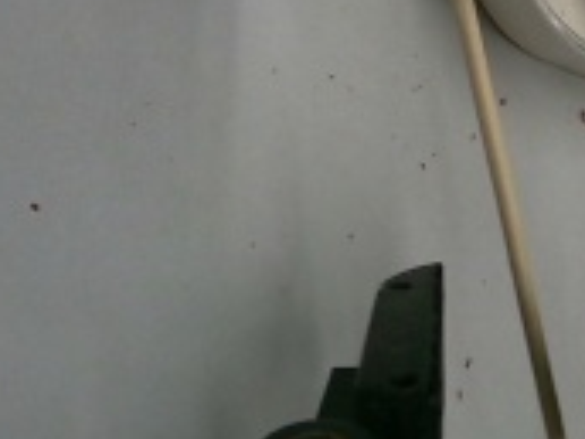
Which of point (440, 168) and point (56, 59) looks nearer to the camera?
point (56, 59)

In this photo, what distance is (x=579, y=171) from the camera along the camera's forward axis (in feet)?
0.52

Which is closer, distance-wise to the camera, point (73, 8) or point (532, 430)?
point (73, 8)

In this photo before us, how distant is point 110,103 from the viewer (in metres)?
0.12

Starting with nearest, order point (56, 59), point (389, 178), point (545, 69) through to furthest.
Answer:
point (56, 59) → point (389, 178) → point (545, 69)

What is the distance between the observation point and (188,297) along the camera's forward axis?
0.12m

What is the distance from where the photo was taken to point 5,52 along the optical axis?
0.364 ft

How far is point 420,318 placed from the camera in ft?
0.27

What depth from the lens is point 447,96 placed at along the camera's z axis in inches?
5.68

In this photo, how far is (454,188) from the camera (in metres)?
0.14

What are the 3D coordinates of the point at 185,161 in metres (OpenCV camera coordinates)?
(-0.015, -0.009, 0.119)

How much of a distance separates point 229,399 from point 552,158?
0.286ft

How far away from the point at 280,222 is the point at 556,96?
7.4cm

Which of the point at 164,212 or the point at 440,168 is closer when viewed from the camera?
the point at 164,212

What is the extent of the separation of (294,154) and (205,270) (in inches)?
0.98

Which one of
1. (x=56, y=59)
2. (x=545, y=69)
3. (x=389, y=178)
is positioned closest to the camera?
(x=56, y=59)

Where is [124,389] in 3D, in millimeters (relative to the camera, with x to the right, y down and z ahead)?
(-23, 24, 109)

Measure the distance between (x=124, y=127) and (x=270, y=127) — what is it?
0.02 meters

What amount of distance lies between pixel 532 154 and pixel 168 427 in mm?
91

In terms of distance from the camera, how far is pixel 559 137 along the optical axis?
0.16 meters

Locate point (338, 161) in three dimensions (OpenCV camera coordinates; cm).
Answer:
(0.8, -1.0, 13.1)

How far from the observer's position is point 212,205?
0.12m
